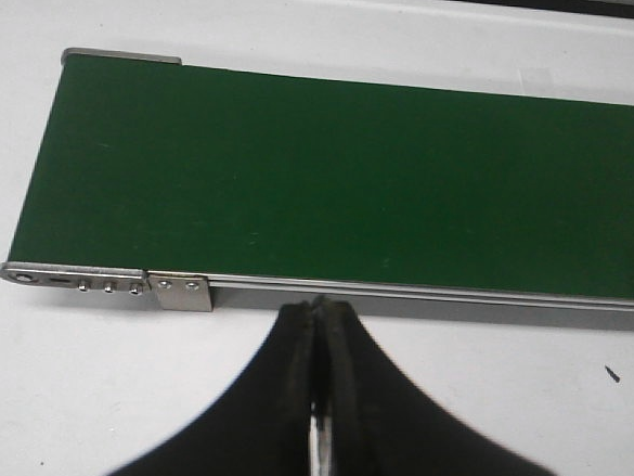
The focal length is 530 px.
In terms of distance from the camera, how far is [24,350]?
34.4 cm

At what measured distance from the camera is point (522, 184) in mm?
354

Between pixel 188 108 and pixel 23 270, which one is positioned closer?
pixel 23 270

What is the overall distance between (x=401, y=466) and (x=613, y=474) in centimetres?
36.9

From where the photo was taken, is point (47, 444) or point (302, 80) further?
point (302, 80)

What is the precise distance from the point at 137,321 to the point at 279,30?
281 millimetres

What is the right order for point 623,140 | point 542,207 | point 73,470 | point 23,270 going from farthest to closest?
1. point 623,140
2. point 542,207
3. point 73,470
4. point 23,270

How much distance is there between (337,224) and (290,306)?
0.208m

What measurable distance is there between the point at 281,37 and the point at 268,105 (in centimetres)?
14.5

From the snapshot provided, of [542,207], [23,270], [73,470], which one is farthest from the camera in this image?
[542,207]

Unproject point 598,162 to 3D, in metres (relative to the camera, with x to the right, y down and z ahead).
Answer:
(0.193, -0.052, 0.368)

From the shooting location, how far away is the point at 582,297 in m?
0.326

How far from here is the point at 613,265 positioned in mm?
337

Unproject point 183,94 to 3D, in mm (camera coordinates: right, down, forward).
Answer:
(-89, -96, 353)

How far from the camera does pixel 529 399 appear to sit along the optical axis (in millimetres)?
369

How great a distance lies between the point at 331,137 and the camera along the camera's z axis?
1.157 ft

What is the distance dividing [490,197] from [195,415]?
234 millimetres

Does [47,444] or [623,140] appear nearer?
[47,444]

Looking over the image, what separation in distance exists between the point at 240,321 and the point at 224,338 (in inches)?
0.60

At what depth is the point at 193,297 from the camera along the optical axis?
335 millimetres

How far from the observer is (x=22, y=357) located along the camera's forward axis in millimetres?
342

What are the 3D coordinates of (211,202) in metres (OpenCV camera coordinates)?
(-0.064, -0.022, 0.324)

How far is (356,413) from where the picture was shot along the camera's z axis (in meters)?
0.076
